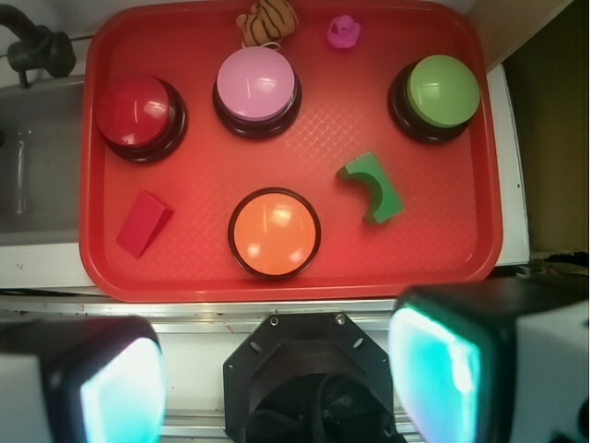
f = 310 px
[INFO] true distance pixel <182, 373> to pixel <226, 261>: 4.7 inches
[INFO] distance between pixel <387, 206> and pixel <112, 293>: 10.9 inches
[INFO] depth of pixel <188, 106>: 12.3 inches
[INFO] camera-to-pixel <387, 206> distance: 11.0 inches
[INFO] measured depth of pixel <182, 373>: 11.7 inches
[INFO] distance from camera to pixel <226, 261>: 12.0 inches
